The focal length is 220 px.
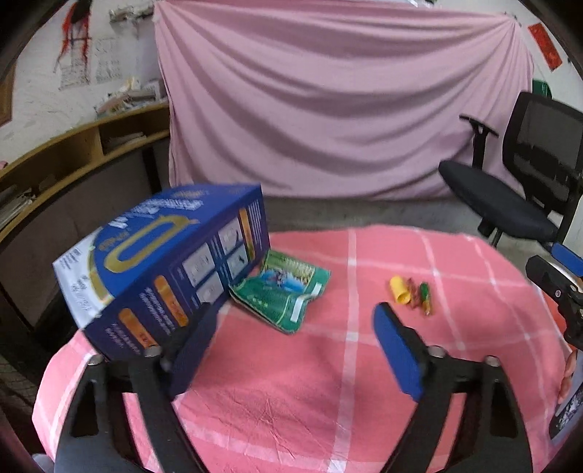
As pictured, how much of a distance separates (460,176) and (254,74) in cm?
86.6

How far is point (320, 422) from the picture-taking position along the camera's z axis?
0.329ft

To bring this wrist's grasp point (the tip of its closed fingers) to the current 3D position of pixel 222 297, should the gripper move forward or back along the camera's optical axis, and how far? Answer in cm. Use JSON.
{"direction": "forward", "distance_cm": 4.4}

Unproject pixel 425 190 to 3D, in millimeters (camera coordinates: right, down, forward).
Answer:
(618, -262, 888)

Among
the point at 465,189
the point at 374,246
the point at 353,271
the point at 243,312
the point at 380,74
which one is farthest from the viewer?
the point at 380,74

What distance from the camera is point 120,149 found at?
57.8 centimetres

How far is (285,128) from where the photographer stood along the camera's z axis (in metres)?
0.835

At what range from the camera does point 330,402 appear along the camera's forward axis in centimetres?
11.1

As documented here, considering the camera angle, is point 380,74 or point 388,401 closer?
point 388,401

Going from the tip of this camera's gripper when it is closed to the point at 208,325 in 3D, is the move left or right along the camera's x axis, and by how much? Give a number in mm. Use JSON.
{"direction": "left", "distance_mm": 39}

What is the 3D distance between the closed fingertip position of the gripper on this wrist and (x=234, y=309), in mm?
66

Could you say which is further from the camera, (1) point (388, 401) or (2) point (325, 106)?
(2) point (325, 106)

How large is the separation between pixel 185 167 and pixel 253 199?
92.7cm

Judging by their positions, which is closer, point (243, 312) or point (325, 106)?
point (243, 312)

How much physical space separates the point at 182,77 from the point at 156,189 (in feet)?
2.306

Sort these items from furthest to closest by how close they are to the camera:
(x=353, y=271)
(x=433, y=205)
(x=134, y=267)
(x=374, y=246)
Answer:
(x=433, y=205)
(x=374, y=246)
(x=353, y=271)
(x=134, y=267)

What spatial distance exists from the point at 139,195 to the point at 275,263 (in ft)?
4.139

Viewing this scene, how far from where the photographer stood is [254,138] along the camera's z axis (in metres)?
0.875

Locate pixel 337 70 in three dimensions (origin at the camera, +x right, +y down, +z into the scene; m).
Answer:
(0.182, -0.704, 0.679)

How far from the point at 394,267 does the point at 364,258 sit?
0.035 metres

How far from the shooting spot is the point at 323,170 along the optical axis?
0.930 m

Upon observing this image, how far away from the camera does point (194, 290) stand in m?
0.144

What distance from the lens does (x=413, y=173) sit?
0.844 m

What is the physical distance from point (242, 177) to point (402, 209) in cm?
81.1

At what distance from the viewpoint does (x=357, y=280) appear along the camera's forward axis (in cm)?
20.9

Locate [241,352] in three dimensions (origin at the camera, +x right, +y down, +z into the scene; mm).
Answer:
(-36, 74, 142)

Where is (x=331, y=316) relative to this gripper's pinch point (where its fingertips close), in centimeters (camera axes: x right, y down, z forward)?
(3.1, 2.2, 4.0)
